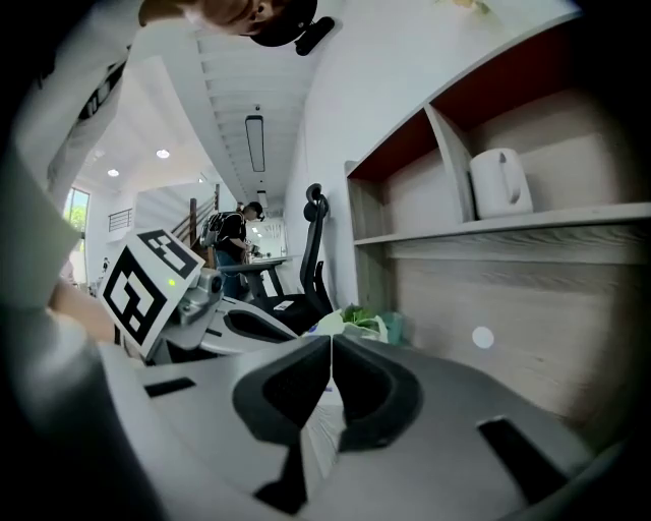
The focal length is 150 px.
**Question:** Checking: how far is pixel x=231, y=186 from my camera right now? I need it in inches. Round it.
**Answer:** Somewhere near 116 in.

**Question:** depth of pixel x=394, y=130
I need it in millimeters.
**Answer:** 240 mm, roughly.

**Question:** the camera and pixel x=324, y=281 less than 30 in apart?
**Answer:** No

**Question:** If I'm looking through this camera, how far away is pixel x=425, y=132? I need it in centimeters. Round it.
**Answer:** I'd estimate 23 cm.

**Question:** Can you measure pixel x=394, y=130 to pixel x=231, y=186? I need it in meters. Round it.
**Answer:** Estimated: 3.84 m.

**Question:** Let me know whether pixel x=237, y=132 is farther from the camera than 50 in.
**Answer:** Yes

